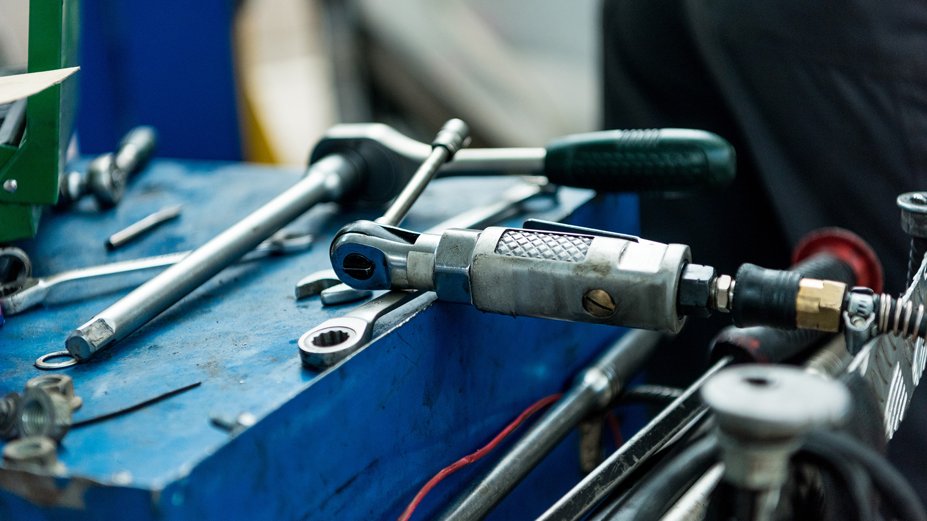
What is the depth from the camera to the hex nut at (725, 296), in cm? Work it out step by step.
Opposite edges: (726, 274), (720, 312)
True size parallel to the image plane ~ 2.2 cm
Size in the image = sqrt((726 - 720)**2 + (312 - 274)**2) = 38 px
Focal length ~ 740 px
Depth = focal length * true size / size in the image = 740 * 2.2 / 38 = 42.8 cm
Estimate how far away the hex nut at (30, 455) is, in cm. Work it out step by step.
Opposite edges: (4, 464), (63, 464)
True size parallel to the image plane ~ 2.8 cm
Size in the image = 63 - 4 = 59 px
Depth = focal length * true size / size in the image = 740 * 2.8 / 59 = 35.1 cm
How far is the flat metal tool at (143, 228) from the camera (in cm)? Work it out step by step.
Opposite edges: (106, 246), (181, 206)
True size parallel to the image plane ~ 8.7 cm
Size in the image = sqrt((181 - 106)**2 + (246 - 206)**2) = 85 px
Depth = focal length * true size / size in the image = 740 * 8.7 / 85 = 75.7 cm
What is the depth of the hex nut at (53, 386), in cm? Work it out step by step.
Opposite edges: (26, 382), (82, 403)
True size parallel to the image plane ~ 3.3 cm
Size in the image = sqrt((82 - 26)**2 + (403 - 382)**2) = 60 px
Depth = focal length * true size / size in the image = 740 * 3.3 / 60 = 40.7 cm
